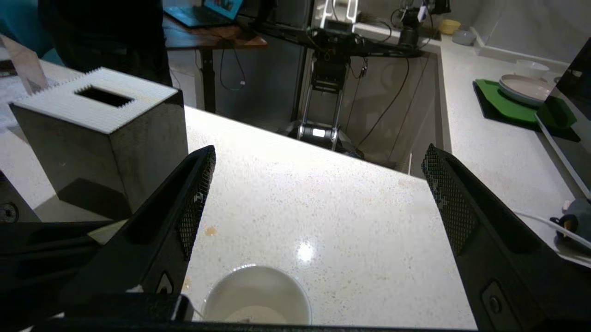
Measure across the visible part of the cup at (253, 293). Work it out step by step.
True span ≈ 8.4 cm
Opposite edges: (209, 291), (307, 296)
Span in pixels = √((307 - 209)² + (296 - 291)²) = 98 px
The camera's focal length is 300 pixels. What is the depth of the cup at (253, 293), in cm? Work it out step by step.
Depth = focal length · true span / span in pixels = 300 · 8.4 / 98 = 25.7 cm
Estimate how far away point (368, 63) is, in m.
1.581
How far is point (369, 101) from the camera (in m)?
1.734
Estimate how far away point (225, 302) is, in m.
0.259
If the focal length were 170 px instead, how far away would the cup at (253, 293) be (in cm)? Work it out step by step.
Depth = focal length · true span / span in pixels = 170 · 8.4 / 98 = 14.6 cm
